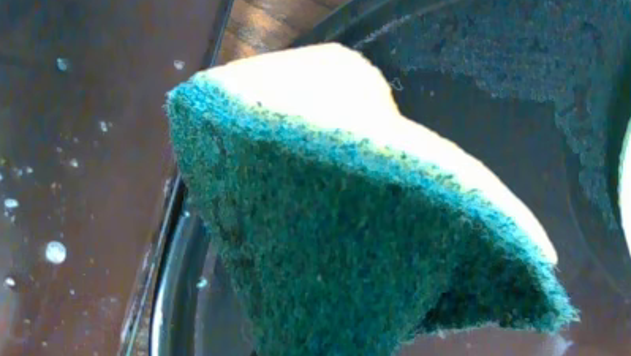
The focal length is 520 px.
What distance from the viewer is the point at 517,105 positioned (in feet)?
0.75

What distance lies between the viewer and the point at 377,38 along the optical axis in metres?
0.22

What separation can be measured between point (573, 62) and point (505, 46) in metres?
0.03

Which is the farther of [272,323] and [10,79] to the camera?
[10,79]

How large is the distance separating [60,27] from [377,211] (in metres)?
0.20

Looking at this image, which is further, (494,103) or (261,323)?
(494,103)

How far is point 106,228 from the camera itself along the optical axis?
0.725 ft

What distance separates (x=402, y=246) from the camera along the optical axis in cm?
6.5

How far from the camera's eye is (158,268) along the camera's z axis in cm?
21.0

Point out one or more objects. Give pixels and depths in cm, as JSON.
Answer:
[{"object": "teal sponge", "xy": [359, 252], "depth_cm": 6.5}]

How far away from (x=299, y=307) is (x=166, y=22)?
177mm

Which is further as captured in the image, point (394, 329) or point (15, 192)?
point (15, 192)

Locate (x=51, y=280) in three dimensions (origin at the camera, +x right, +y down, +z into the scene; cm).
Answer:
(-11.4, 4.4, 22.1)

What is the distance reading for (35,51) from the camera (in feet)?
0.69

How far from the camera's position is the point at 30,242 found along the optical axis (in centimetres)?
21.8

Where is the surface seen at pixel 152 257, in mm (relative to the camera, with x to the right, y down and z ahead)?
(-71, 34, 223)

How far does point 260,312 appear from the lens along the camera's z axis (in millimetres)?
72
